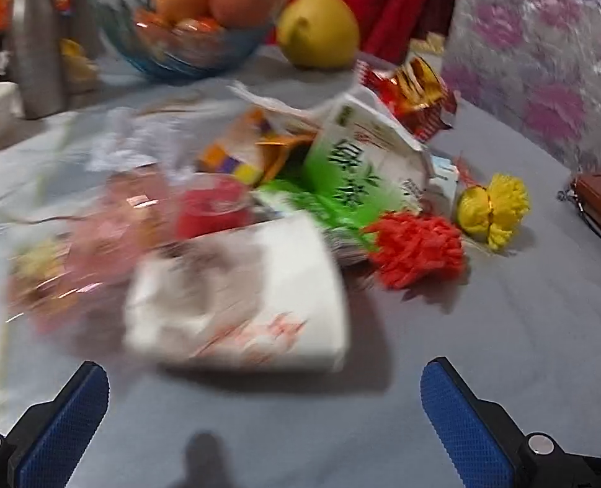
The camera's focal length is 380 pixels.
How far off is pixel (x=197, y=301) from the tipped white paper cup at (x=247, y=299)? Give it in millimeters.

That's roughly 18 millimeters.

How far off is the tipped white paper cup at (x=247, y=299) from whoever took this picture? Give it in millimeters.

The camera is 135 millimeters from the tipped white paper cup at (x=247, y=299).

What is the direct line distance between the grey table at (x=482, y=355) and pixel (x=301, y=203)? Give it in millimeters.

roughly 133 millimeters

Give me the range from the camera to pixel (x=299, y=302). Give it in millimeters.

About 134 millimeters.

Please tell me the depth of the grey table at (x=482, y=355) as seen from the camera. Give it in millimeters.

177 millimeters or so.

